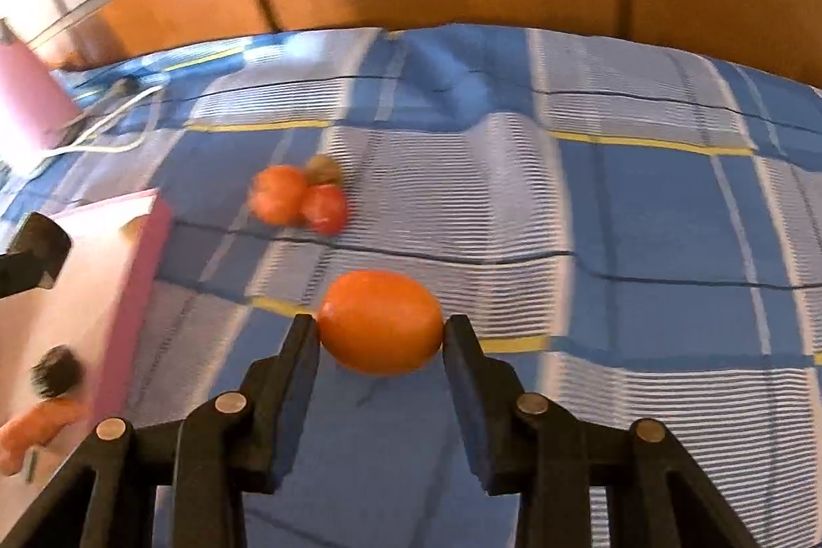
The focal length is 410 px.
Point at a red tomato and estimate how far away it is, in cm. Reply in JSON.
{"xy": [323, 206], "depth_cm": 23.5}
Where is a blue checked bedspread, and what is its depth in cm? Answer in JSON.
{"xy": [686, 239], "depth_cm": 18.6}
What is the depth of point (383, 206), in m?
0.253
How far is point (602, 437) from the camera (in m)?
0.066
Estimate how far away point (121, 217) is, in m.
0.289
